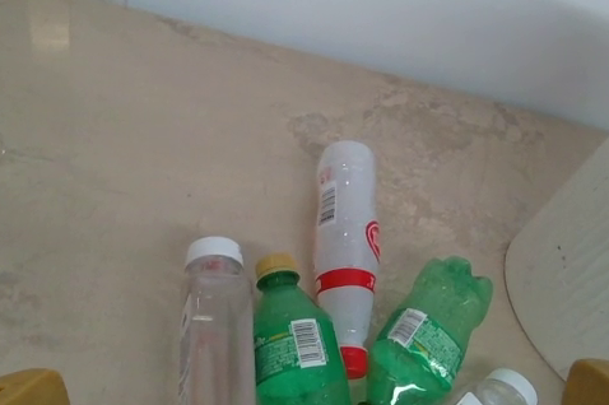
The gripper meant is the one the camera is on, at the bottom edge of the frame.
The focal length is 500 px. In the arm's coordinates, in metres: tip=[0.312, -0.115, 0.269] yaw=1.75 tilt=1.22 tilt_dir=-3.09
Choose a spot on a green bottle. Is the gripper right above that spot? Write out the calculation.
Green bottle: at (302, 392)
Going straight down, the gripper lands: below the image
Error right in the image ≈ 0.065 m
Error up in the image ≈ 0.081 m
Image right, in the arm's axes = (cos(yaw), sin(yaw)) = (cos(1.75), sin(1.75)) = (-0.178, 0.984)
Image up, in the arm's axes = (-sin(yaw), cos(yaw)) = (-0.984, -0.178)
Move = error right × image right + error up × image up = 0.065 × (-0.178, 0.984) + 0.081 × (-0.984, -0.178) = (-0.091, 0.050) m
Goal = tip + move = (0.312, -0.115) + (-0.091, 0.050) = (0.221, -0.065) m
Distance to move = √((-0.091)² + 0.050²) = 0.104 m
Lined up (within 0.02 m)? 0.104 ≥ 0.02, so no
